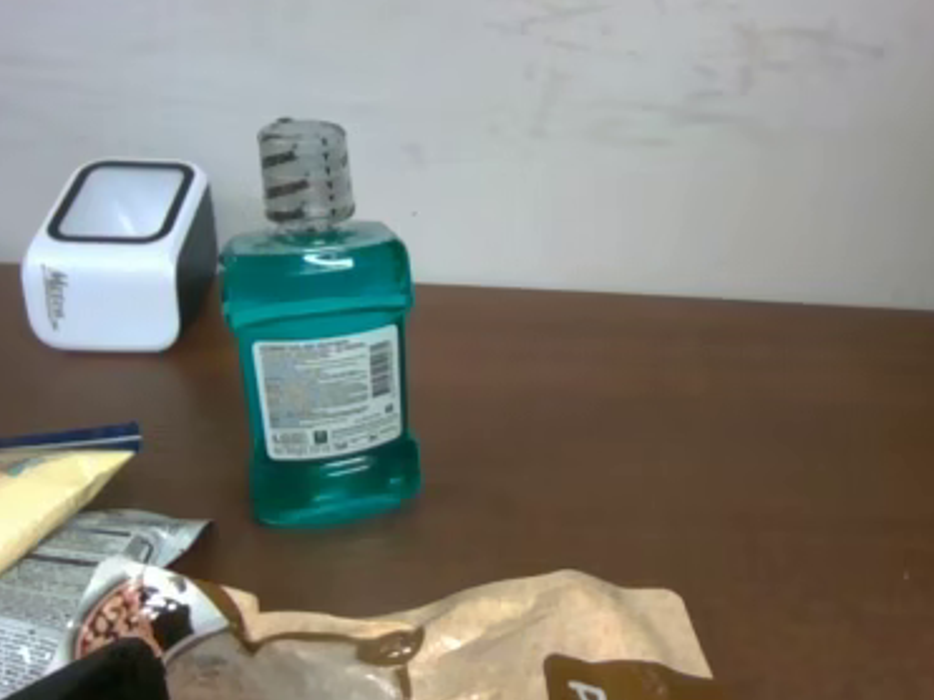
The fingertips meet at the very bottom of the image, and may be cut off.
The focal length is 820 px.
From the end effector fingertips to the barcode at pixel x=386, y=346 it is 26.5 centimetres.
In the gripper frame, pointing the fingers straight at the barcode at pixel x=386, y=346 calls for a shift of 7.2 centimetres left and 5.7 centimetres down.
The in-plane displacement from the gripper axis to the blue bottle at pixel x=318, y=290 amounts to 9.3 centimetres left and 2.7 centimetres down.
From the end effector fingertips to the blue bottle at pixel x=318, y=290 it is 25.2 centimetres.
